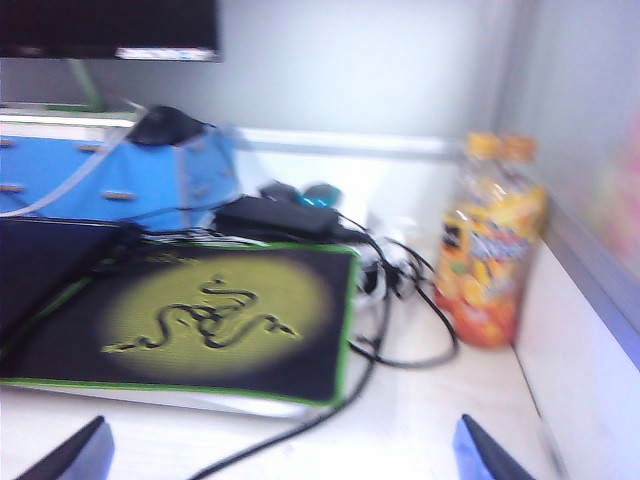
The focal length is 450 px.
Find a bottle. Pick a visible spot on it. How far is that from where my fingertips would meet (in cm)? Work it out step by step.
Where the fingertips would meet: at (283, 415), depth ≈ 9.6 cm
Bottle: at (494, 215), depth ≈ 42.7 cm
Forward = object depth - fingertip depth = 42.7 - 9.6 = 33.1 cm
Right of the fingertips ≈ 16.7 cm
Down from the fingertips ≈ -5.9 cm
Straight-line distance = sqrt(forward^2 + right^2 + down^2) = sqrt(33.1^2 + 16.7^2 + (-5.9)^2) = 37.5 cm
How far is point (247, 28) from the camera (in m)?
0.690
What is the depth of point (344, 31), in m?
0.674
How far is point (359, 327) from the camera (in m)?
0.527
